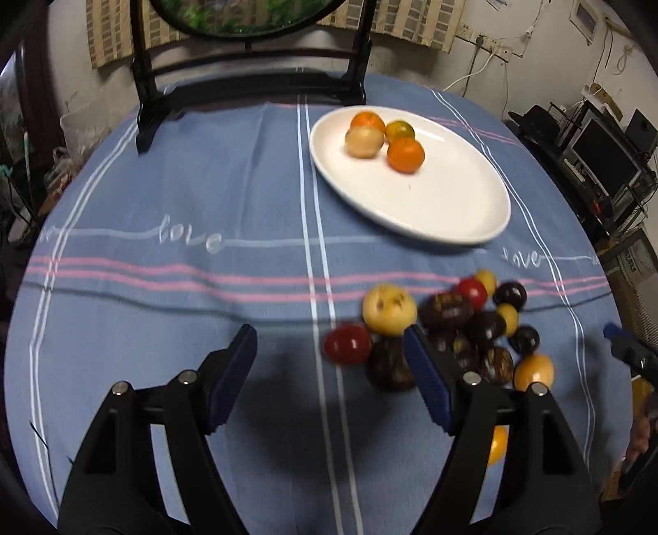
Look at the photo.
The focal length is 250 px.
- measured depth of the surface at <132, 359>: 138 millimetres
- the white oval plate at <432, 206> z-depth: 259 millimetres
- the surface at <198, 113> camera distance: 323 millimetres
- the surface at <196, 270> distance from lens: 183 millimetres
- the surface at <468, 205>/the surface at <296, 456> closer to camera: the surface at <296, 456>
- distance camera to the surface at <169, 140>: 281 millimetres
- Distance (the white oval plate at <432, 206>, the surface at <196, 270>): 244 millimetres
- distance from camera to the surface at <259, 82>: 310 millimetres
